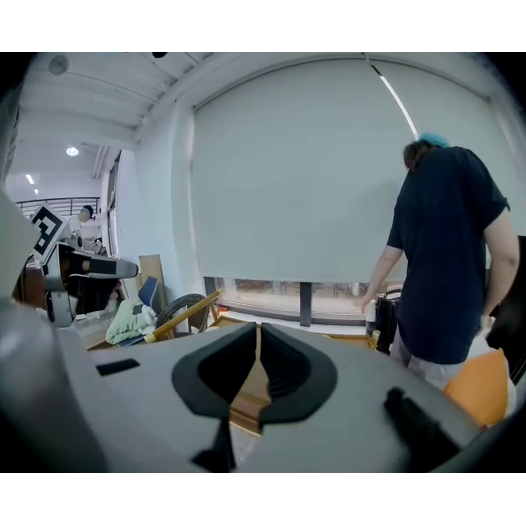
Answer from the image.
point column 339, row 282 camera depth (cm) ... 71
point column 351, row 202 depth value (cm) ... 61
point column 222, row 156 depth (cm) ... 83
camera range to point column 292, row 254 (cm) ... 79
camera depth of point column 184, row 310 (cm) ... 101
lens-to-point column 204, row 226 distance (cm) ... 102
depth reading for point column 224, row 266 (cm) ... 102
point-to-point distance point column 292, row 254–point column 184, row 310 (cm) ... 100
